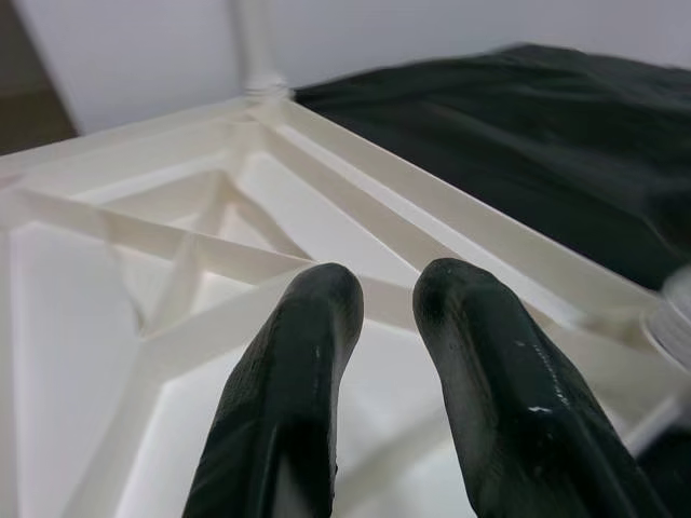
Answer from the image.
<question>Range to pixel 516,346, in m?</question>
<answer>0.065</answer>
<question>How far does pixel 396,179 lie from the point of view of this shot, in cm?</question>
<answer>32.2</answer>
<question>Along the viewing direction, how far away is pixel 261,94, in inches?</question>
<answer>19.2</answer>
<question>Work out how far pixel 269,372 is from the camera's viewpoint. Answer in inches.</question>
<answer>2.4</answer>
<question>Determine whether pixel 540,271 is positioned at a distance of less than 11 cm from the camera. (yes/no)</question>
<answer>No</answer>
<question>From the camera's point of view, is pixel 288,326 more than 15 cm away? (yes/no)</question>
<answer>No</answer>
